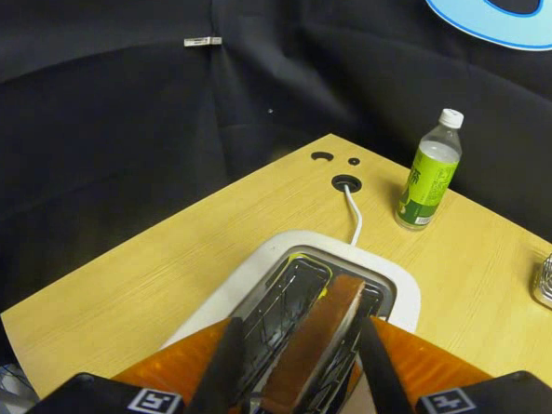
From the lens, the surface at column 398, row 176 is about 22.6 in away.
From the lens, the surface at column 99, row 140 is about 22.7 in away.
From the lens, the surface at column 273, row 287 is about 7.0 in away.
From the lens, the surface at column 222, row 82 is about 28.8 in away.
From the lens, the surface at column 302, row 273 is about 7.5 in away.
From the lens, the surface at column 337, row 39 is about 21.7 in away.
